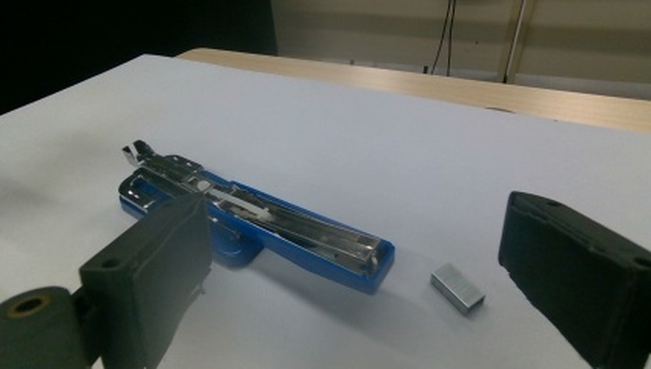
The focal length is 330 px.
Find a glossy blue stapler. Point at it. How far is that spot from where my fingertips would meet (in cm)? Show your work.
Where the fingertips would meet: pixel (351, 209), depth ≈ 11.2 cm
Glossy blue stapler: pixel (258, 222), depth ≈ 18.1 cm
Ahead = object depth - fingertip depth = 18.1 - 11.2 = 6.9 cm
Right of the fingertips ≈ -4.4 cm
Down from the fingertips ≈ 1.2 cm
Straight-line distance = √(ahead² + right² + down²) = √(6.9² + (-4.4)² + 1.2²) = 8.3 cm
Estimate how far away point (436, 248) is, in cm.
19.3
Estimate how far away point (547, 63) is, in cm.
120.0
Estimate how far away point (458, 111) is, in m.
0.304
